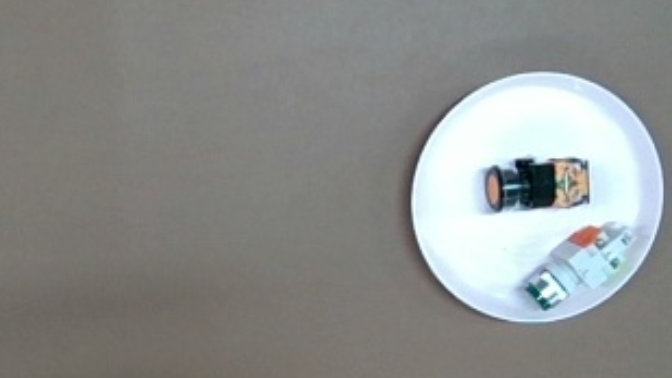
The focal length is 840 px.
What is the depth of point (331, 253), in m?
0.64
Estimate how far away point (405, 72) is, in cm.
62.3
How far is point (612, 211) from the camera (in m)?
0.63
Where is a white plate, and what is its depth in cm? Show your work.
Position in the image: (481, 253)
Edges: (412, 196), (662, 196)
Span in pixels = 662 - 412 = 250 px
Actual span ≈ 18.4 cm
Distance from the camera = focal length × actual span / span in pixels = 840 × 18.4 / 250 = 61.8 cm
